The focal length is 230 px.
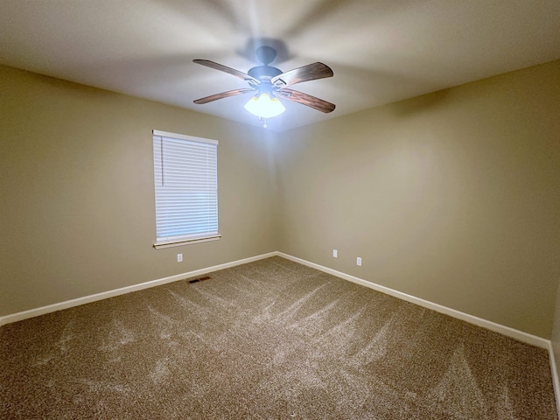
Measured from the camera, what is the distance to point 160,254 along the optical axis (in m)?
3.12

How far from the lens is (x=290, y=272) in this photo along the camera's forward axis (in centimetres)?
362

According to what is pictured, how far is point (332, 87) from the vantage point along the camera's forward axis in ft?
7.93

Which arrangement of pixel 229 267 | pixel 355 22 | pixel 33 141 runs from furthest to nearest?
1. pixel 229 267
2. pixel 33 141
3. pixel 355 22

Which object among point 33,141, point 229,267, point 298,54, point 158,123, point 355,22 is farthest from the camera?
point 229,267

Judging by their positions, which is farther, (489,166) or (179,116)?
(179,116)

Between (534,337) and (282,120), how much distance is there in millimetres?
3638

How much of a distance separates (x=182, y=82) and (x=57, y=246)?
214cm

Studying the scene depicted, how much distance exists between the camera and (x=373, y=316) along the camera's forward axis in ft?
8.01

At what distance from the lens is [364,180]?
10.2 ft

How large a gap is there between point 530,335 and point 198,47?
368 centimetres

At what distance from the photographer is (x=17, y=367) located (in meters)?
1.67

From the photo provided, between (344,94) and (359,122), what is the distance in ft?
2.18

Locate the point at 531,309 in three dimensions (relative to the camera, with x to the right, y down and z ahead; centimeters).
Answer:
(221, 87, 203)

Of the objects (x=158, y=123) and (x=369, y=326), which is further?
(x=158, y=123)

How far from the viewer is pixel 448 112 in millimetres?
2377

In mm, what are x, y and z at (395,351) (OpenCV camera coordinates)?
(960, 1170, 1917)

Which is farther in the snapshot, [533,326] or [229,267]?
[229,267]

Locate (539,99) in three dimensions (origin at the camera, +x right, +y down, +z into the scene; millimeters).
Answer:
(2138, -912, 1907)

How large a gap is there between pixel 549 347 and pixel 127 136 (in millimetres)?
4626

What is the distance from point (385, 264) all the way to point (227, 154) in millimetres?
2788

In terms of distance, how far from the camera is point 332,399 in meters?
1.47

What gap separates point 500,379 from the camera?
5.40 ft
